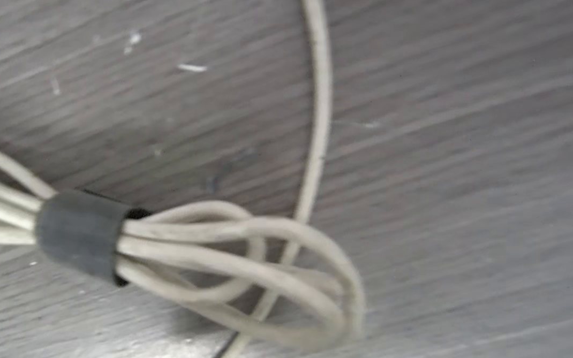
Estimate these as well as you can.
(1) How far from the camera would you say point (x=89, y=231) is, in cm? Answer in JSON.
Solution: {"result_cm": 7.9}
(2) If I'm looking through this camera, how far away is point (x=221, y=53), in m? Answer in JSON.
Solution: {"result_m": 0.101}
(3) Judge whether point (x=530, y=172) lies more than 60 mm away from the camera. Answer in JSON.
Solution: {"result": true}
